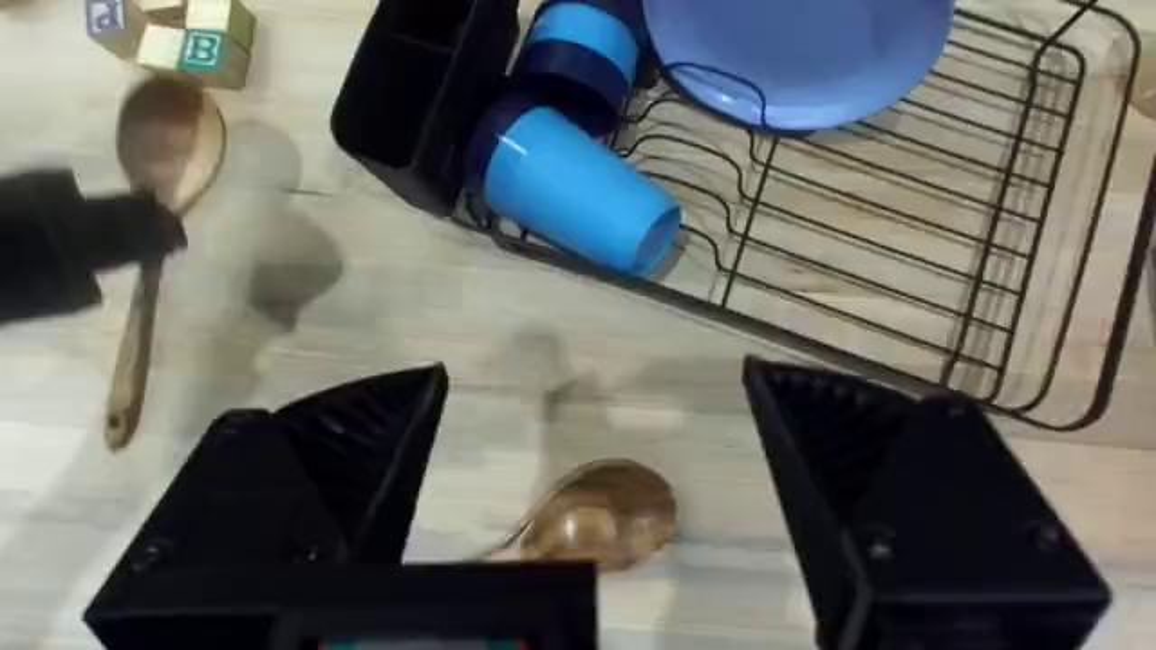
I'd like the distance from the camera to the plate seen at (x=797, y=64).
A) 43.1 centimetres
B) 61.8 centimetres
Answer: A) 43.1 centimetres
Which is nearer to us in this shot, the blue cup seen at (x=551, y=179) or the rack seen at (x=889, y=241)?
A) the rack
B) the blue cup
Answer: B) the blue cup
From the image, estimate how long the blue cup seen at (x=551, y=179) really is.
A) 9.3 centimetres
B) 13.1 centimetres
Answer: B) 13.1 centimetres
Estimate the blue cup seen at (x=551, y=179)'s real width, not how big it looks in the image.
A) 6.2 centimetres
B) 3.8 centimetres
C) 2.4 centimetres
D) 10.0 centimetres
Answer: A) 6.2 centimetres
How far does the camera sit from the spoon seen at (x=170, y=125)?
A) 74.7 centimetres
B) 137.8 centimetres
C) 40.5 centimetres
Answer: C) 40.5 centimetres
